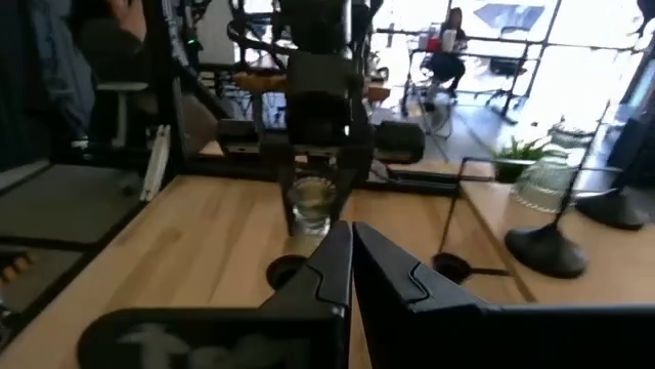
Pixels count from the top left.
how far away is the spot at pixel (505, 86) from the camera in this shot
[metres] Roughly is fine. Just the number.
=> 4.0
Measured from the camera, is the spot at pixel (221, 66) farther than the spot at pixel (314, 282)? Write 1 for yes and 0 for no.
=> 1
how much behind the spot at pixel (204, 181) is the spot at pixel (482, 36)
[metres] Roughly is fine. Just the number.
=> 3.0
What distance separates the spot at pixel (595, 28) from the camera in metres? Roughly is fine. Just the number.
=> 3.5
